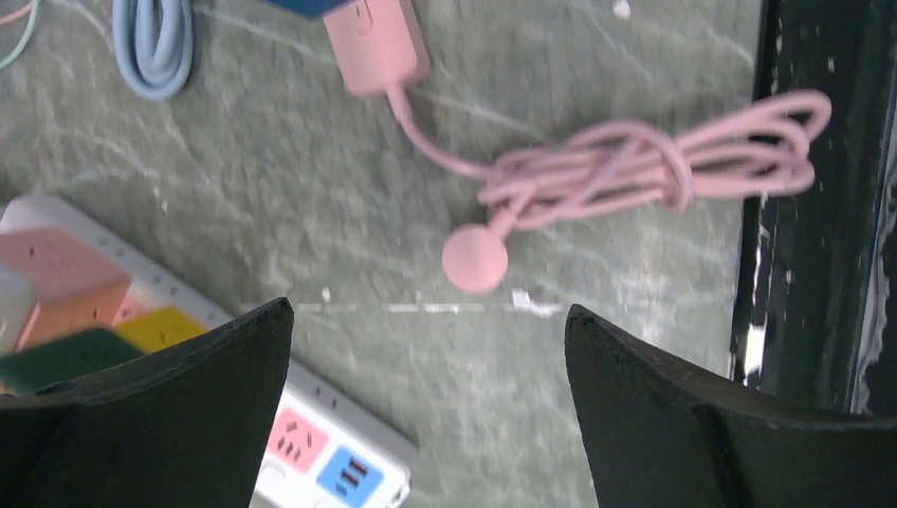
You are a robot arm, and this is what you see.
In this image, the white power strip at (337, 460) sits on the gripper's left.
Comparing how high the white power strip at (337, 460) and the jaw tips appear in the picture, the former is lower.
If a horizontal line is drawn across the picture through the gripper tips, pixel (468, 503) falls below it.
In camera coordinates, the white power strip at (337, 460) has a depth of 28.7 cm.
